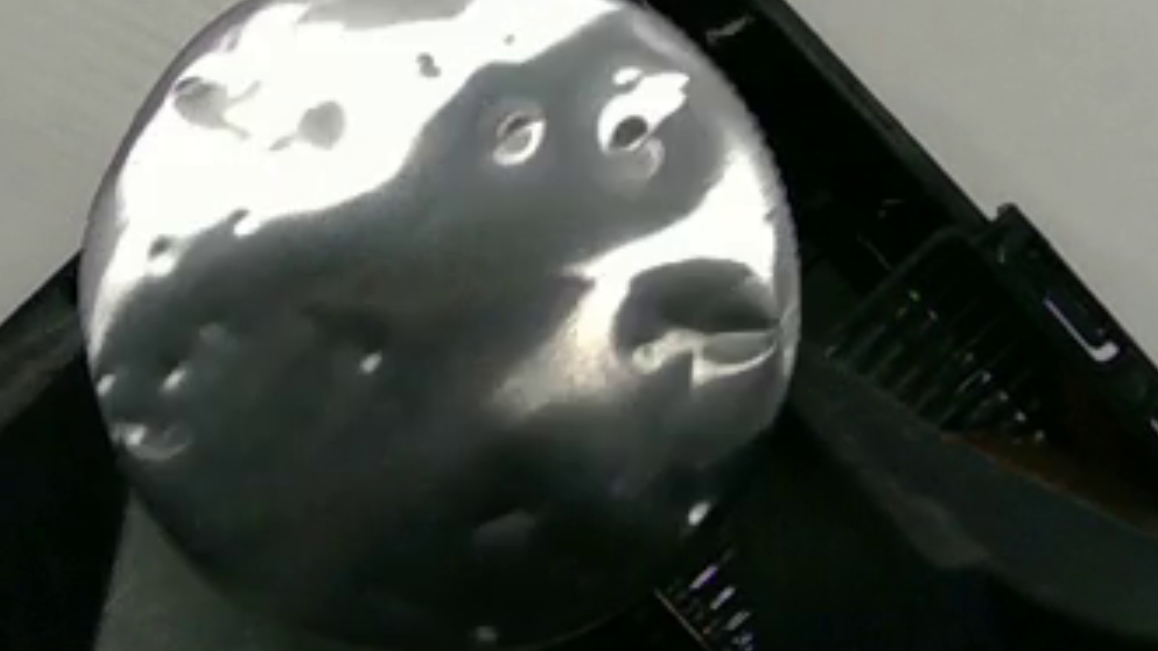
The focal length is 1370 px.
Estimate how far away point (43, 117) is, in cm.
25.7
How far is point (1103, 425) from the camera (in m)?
0.217
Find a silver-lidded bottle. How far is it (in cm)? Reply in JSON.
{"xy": [442, 288], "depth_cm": 10.1}
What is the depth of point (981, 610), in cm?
7.1
